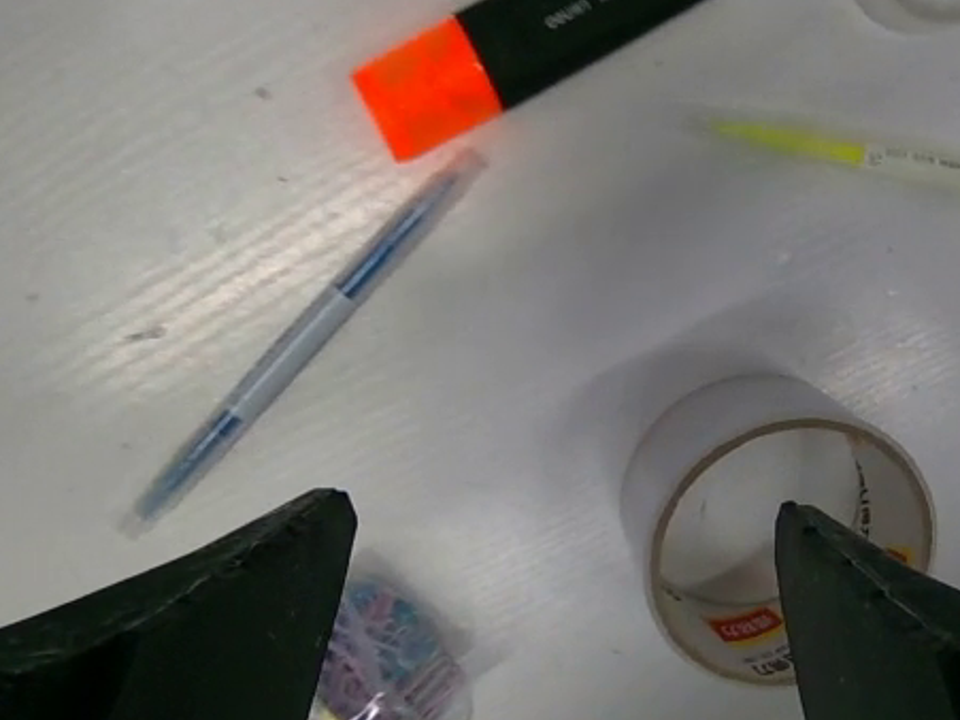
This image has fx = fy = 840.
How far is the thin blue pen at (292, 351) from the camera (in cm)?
25.6
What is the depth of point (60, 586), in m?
0.26
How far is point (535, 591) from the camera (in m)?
0.28
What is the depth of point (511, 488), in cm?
26.5
